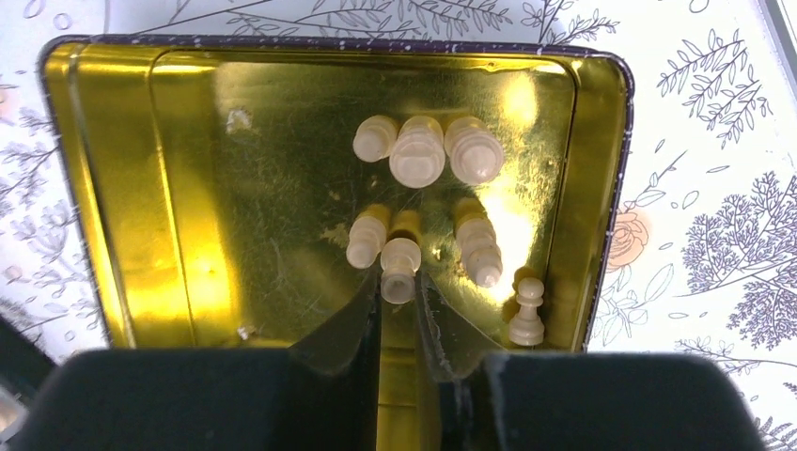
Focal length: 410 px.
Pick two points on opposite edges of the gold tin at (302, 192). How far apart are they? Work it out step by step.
Real size ≈ 17.2 cm
Endpoints: (73, 191), (615, 195)
Size in the image = sqrt((615 - 73)^2 + (195 - 191)^2) = 542 px
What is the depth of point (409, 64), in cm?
15.5
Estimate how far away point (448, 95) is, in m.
0.16
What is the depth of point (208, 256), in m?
0.19
